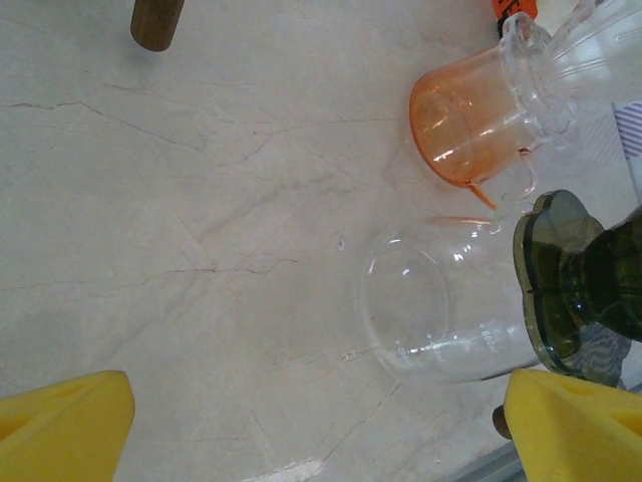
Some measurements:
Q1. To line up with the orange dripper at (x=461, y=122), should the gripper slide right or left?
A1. Right.

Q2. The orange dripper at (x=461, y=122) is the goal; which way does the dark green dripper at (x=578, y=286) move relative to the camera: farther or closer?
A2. Farther.

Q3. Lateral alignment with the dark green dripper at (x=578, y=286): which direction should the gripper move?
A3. Right.

